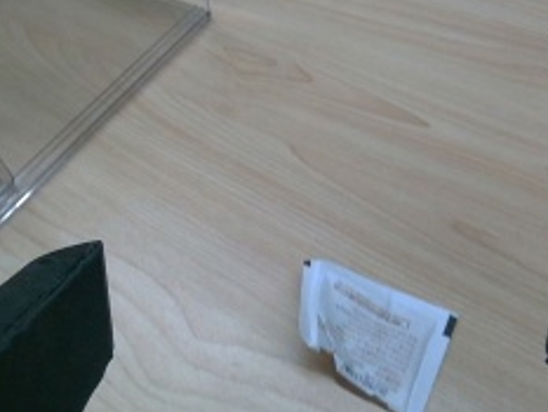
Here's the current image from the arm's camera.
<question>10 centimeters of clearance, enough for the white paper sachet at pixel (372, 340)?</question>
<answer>Yes</answer>
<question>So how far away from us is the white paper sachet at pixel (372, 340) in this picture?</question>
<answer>20.4 centimeters</answer>
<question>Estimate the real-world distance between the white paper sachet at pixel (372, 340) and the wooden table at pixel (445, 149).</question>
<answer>11.6 centimeters</answer>
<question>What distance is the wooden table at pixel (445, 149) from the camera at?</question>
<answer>26.5 centimeters</answer>
